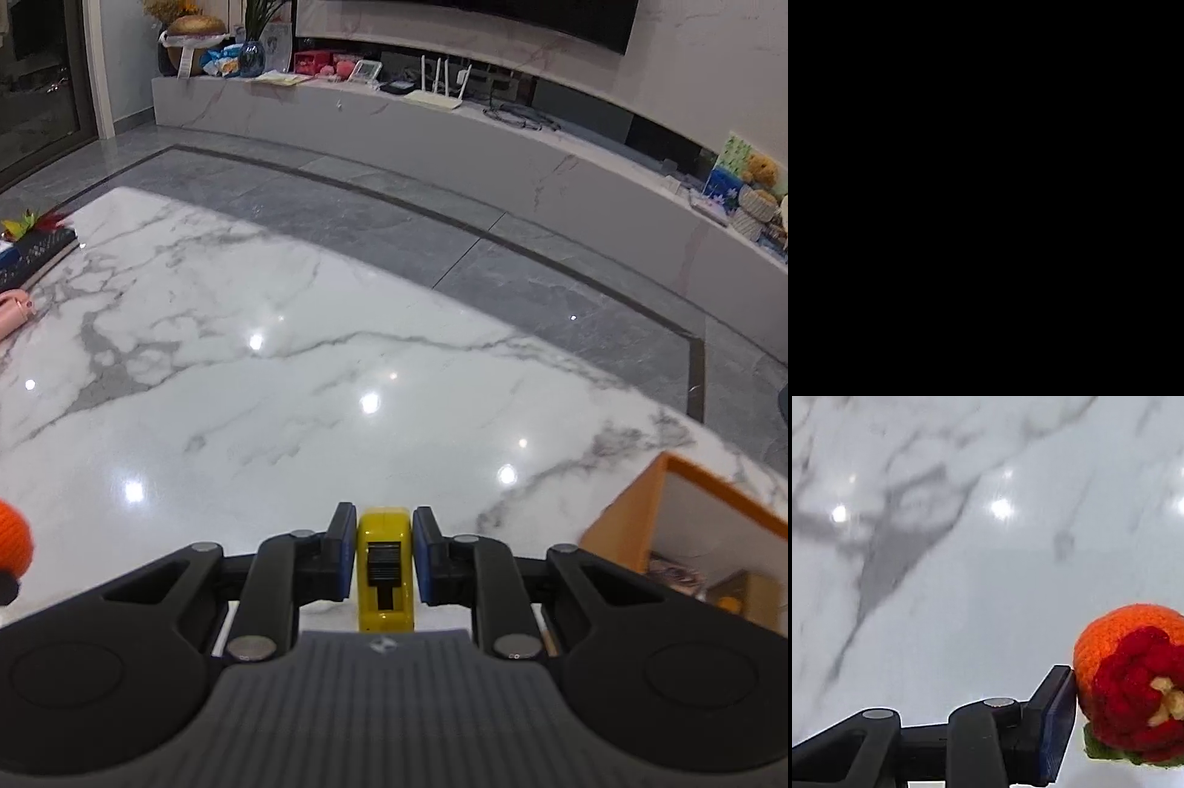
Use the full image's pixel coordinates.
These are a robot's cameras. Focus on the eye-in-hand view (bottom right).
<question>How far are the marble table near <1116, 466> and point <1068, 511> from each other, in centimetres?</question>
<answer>5.5</answer>
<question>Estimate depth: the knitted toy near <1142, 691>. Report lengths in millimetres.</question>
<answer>107</answer>
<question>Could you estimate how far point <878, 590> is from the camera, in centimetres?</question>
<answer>40.6</answer>
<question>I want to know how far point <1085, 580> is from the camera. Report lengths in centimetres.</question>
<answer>37.0</answer>
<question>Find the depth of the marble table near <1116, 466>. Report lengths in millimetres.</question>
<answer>410</answer>
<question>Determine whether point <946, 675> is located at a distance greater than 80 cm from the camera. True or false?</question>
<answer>false</answer>
